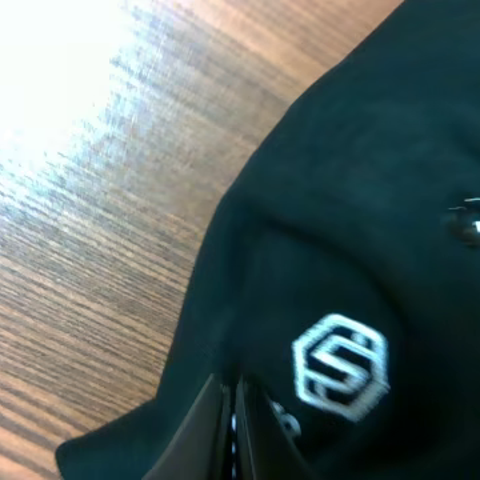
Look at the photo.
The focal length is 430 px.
The estimated width of the white hexagon logo at 340,363 is 32 mm.
Measured from the camera, the shirt at 451,147 is 133 mm away.
